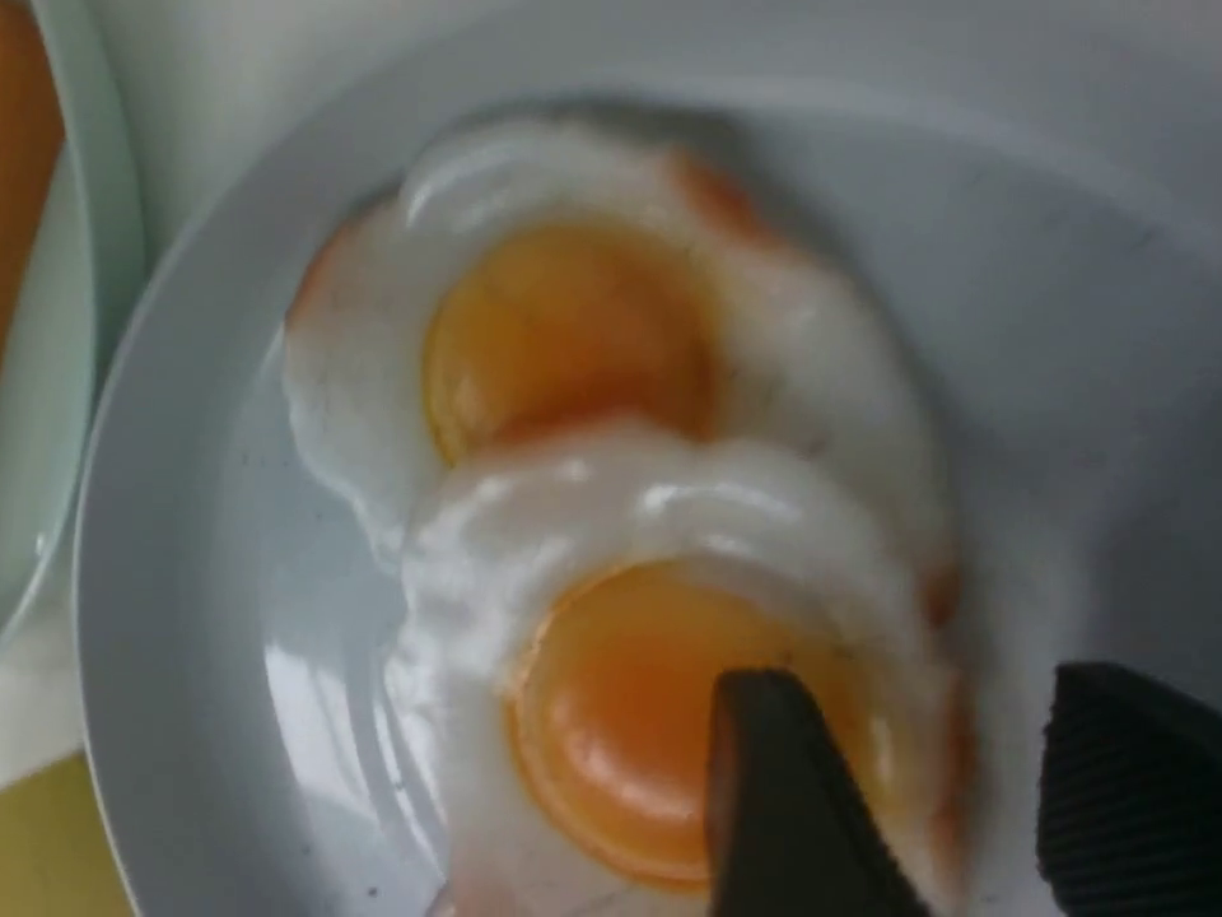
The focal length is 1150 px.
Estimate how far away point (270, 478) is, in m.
0.178
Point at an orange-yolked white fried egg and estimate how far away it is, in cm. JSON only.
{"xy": [633, 562], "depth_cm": 13.4}
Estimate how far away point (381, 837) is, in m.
0.182
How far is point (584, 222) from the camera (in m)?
0.140
